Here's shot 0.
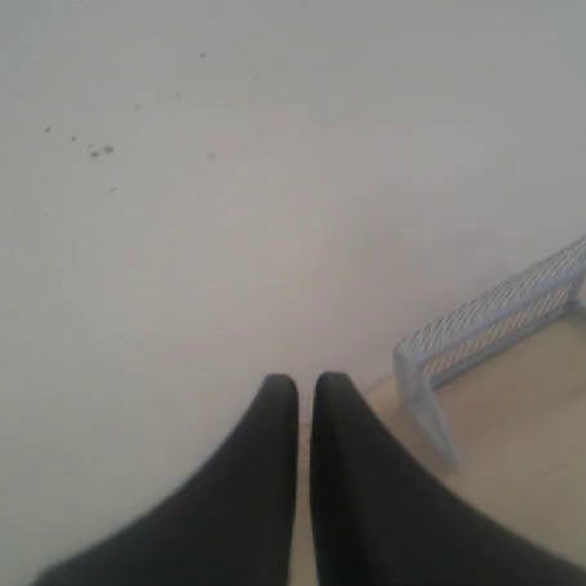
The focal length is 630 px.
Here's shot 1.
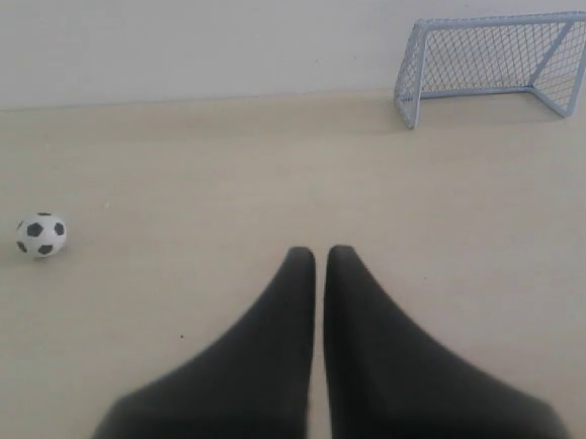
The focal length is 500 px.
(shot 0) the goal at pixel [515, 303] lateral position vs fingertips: 15.1 cm right.
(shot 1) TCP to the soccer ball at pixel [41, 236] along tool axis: 26.3 cm.
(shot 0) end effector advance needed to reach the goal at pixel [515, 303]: 33.1 cm.
